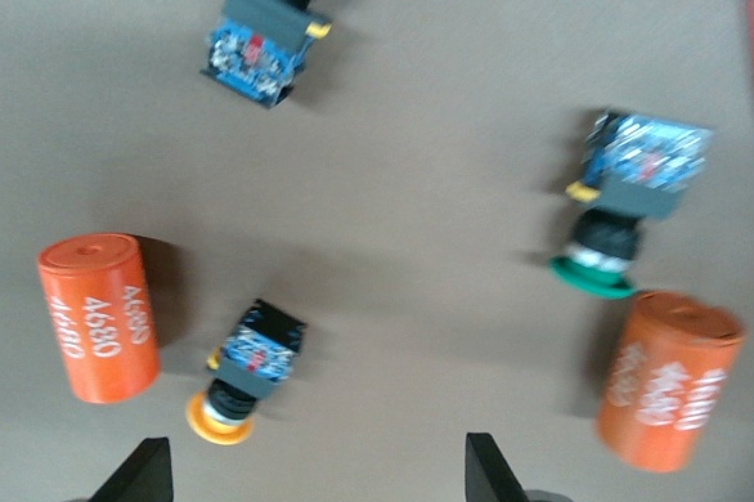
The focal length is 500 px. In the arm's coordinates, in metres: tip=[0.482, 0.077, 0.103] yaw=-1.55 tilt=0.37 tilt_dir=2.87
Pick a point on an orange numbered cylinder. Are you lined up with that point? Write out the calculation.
Orange numbered cylinder: pixel (671, 380)
Going straight down, the gripper lands at: (356, 282)
Gap right in the picture ≈ 0.150 m
Gap up in the picture ≈ -0.025 m
Picture right, in the arm's axes = (cos(yaw), sin(yaw)) = (cos(-1.55), sin(-1.55)) = (0.021, -1.000)
Picture up, in the arm's axes = (-sin(yaw), cos(yaw)) = (1.000, 0.021)
Move = gap right · picture right + gap up · picture up = 0.150 · (0.021, -1.000) + (-0.025) · (1.000, 0.021) = (-0.022, -0.151) m
Target = tip + move = (0.482, 0.077) + (-0.022, -0.151) = (0.460, -0.074) m
Length of the move = √((-0.022)² + (-0.151)²) = 0.153 m
Lined up (within 0.02 m)? 0.153 ≥ 0.02, so no
